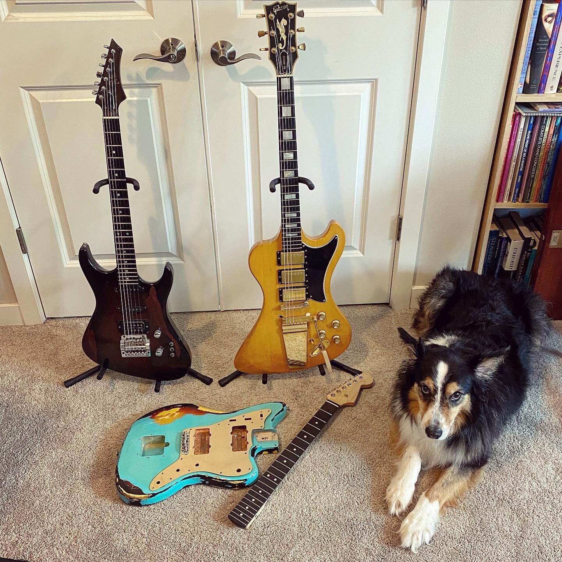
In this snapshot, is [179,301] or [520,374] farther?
[179,301]

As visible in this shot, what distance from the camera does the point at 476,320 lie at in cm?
167

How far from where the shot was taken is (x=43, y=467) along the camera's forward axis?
1551 millimetres

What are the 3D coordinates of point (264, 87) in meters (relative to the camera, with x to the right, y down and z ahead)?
(-0.06, -0.68, 1.78)

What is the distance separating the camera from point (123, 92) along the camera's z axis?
5.20 ft

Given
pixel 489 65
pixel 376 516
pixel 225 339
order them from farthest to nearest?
1. pixel 225 339
2. pixel 489 65
3. pixel 376 516

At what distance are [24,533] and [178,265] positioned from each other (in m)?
1.08

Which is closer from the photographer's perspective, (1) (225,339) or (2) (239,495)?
(2) (239,495)

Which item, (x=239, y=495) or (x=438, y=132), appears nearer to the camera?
(x=239, y=495)

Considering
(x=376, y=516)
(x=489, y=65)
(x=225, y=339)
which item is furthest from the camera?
(x=225, y=339)

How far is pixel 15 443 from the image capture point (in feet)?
5.34

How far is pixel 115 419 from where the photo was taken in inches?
67.6

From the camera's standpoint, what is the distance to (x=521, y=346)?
1654 mm

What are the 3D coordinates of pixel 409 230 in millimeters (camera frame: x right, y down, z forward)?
(518, -204, 2055)

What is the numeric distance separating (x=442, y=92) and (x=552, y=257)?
31.2 inches

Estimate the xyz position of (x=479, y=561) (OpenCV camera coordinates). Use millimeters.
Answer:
(504, 713, 1298)

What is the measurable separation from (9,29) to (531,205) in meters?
1.97

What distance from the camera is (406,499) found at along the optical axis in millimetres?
1405

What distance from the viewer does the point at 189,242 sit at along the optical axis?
2.05m

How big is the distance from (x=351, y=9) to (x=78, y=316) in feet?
5.31

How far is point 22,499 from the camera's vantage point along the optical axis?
146 centimetres

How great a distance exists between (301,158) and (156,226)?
2.06ft

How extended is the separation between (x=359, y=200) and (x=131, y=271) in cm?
92
